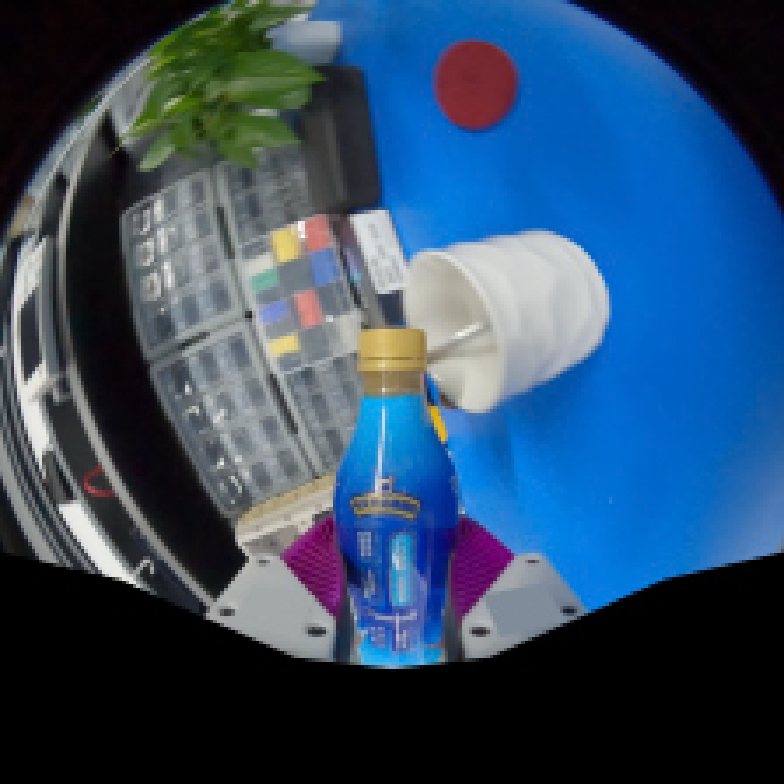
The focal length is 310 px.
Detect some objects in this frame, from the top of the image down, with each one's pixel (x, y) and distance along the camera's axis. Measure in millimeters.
1. clear plastic organizer box: [257, 201]; 366 mm
2. clear plastic organizer box: [180, 278]; 345 mm
3. white ribbed cup: [544, 302]; 116 mm
4. clear plastic organizer box: [218, 397]; 400 mm

